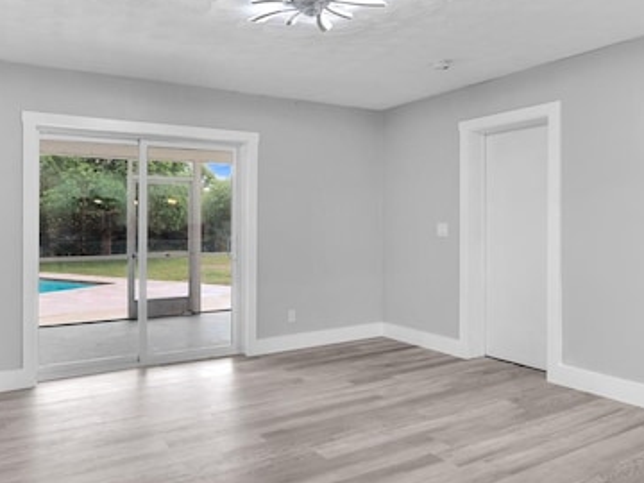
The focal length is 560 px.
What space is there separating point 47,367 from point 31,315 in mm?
546

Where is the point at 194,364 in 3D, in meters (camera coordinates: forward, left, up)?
(5.07, 1.20, -1.14)

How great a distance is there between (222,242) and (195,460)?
2795 mm

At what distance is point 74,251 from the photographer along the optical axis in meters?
5.63

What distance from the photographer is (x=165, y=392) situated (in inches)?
165

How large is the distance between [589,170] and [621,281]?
0.86 m

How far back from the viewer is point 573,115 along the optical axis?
4.49 metres

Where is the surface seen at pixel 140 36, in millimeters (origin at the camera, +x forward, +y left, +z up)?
(3777, 1259, 1408)

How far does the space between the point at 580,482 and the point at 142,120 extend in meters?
4.18

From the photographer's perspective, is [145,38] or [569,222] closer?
[145,38]

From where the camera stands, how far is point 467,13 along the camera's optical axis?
11.6ft

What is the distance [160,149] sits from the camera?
5107 millimetres

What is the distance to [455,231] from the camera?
5.60m

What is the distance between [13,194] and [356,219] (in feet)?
11.4

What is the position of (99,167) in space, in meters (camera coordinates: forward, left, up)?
(5.66, 2.33, 0.77)

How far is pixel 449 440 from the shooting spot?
133 inches

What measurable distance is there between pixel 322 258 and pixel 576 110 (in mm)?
2749

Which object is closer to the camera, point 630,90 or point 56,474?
point 56,474

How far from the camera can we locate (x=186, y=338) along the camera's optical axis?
572cm

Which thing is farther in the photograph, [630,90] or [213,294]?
[213,294]

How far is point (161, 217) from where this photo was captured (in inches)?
203

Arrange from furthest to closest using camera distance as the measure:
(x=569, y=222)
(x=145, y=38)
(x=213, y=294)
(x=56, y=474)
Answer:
(x=213, y=294), (x=569, y=222), (x=145, y=38), (x=56, y=474)

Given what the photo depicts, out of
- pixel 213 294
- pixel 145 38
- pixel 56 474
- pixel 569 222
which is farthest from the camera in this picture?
pixel 213 294
